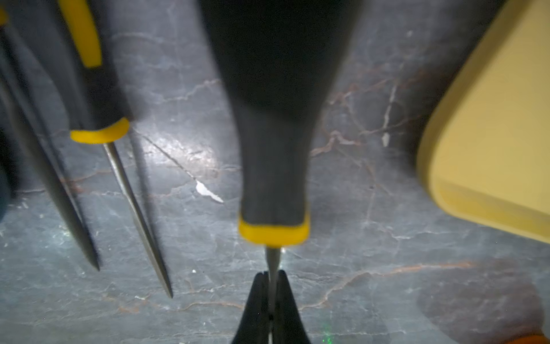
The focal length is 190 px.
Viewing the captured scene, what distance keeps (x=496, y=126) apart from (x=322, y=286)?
121 mm

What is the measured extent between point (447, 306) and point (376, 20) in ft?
0.652

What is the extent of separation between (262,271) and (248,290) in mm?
22

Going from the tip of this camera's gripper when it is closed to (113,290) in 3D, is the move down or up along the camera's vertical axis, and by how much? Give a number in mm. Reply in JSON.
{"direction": "down", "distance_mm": 24}

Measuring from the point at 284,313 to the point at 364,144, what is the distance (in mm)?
70

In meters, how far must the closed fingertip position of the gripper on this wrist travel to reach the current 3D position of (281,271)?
0.009

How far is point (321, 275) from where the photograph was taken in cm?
12.8

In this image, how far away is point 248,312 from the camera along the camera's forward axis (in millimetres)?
67

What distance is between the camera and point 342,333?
0.166 meters

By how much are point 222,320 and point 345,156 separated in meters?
0.150

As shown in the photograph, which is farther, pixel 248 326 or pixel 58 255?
pixel 58 255

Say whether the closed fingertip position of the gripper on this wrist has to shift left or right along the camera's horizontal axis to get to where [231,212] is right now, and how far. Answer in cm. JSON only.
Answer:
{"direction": "left", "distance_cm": 2.0}

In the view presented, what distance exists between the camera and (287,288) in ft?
0.261

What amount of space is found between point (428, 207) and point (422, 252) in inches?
1.39

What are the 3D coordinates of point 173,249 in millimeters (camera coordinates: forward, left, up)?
(112, 56, -43)

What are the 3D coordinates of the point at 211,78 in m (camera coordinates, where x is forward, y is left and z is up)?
(0.071, 0.021, 0.032)

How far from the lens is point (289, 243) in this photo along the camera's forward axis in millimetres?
105

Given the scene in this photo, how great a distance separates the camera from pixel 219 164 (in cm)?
8.8

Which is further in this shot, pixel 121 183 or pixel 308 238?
pixel 308 238

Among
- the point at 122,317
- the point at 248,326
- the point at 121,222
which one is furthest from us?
the point at 122,317

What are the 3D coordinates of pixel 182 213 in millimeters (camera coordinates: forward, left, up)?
(100, 45, -20)

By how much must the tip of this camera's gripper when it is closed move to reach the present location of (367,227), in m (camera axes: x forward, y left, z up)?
(0.014, -0.055, 0.021)

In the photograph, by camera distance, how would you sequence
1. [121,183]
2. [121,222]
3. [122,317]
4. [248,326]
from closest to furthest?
1. [248,326]
2. [121,183]
3. [121,222]
4. [122,317]

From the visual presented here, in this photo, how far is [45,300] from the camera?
5.19 inches

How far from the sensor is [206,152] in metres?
0.085

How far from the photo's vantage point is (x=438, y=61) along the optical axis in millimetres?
70

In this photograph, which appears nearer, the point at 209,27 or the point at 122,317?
the point at 209,27
